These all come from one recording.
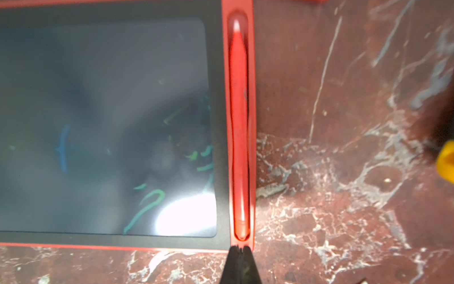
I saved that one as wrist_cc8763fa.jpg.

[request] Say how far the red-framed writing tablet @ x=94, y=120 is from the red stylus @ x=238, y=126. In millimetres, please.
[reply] 86 mm
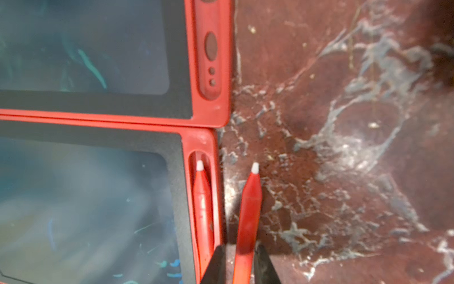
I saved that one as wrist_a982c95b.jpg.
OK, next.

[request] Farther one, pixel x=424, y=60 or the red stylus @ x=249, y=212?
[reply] The red stylus @ x=249, y=212
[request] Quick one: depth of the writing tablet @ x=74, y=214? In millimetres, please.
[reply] 123 mm
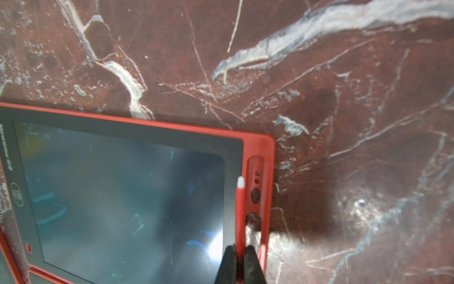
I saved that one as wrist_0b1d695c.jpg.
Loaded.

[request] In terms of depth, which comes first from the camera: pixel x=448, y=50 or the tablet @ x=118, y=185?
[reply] Pixel x=448, y=50
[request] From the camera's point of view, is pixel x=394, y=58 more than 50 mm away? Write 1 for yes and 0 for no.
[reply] 1
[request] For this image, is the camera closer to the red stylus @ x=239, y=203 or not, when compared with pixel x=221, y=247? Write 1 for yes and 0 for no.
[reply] 1
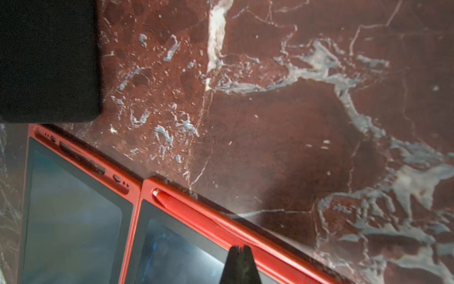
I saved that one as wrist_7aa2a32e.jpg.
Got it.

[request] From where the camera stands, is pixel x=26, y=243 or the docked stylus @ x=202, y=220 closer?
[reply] The docked stylus @ x=202, y=220
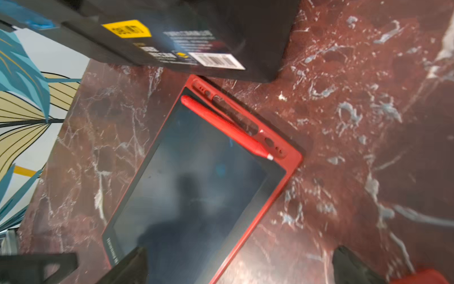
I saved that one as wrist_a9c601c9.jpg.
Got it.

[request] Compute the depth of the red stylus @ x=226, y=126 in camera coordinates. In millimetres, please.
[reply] 165 mm
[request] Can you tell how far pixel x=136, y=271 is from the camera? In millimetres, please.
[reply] 88 mm
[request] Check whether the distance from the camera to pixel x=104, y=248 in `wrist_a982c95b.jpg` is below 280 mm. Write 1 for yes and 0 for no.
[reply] 1
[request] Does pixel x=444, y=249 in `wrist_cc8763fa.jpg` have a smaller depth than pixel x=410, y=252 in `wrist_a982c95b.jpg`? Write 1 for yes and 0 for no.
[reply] 0
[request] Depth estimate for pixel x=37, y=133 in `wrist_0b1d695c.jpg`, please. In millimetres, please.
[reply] 149 mm
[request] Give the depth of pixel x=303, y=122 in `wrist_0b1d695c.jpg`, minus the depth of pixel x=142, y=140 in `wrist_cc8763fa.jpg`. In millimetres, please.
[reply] -32 mm
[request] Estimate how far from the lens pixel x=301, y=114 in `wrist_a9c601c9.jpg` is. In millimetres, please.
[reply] 139 mm
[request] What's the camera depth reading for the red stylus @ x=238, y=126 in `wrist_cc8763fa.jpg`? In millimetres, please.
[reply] 107 mm
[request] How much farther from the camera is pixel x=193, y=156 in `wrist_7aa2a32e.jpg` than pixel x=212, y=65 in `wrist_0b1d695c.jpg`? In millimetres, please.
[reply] 28 mm
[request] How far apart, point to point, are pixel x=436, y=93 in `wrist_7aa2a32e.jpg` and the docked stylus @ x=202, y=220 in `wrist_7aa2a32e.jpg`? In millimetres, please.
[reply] 129 mm
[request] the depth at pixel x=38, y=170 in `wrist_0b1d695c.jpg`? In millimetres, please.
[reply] 159 mm
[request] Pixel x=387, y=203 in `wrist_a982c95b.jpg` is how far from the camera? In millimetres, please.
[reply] 74 mm
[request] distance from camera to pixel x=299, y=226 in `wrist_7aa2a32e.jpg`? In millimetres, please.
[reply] 100 mm
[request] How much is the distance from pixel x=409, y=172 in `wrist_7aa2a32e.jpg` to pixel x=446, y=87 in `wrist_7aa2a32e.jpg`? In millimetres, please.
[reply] 35 mm
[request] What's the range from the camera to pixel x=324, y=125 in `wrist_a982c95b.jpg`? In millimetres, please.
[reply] 72 mm
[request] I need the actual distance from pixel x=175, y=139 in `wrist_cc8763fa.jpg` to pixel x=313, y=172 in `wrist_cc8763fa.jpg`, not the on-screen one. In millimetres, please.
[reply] 85 mm
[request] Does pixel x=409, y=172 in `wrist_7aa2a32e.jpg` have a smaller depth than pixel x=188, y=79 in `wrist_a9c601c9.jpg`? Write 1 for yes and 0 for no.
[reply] 1
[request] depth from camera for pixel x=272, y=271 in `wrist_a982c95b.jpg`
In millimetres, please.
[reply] 74 mm
